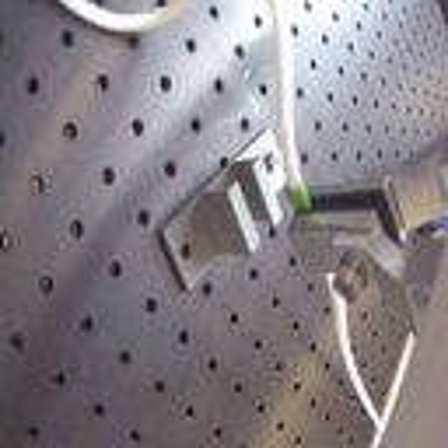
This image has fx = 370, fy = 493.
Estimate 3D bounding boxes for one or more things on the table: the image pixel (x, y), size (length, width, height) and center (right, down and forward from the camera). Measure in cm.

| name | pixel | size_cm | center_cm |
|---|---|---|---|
| gray metal bracket | [222, 218] | [8.6, 3.0, 2.9] | [0.9, -0.8, 20.0] |

